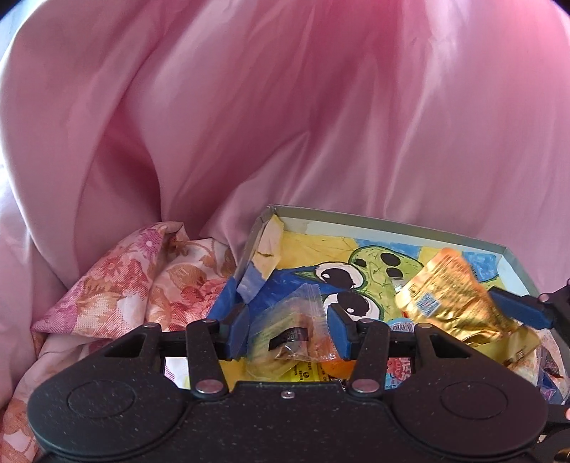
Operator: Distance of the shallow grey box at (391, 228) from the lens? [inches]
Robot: 12.1 in.
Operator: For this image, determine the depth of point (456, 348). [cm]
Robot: 7.2 cm.
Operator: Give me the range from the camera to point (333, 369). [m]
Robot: 0.158 m.
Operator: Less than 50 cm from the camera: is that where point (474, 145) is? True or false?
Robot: True.
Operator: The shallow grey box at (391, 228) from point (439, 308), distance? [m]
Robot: 0.174 m.
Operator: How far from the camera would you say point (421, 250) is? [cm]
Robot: 30.7 cm.
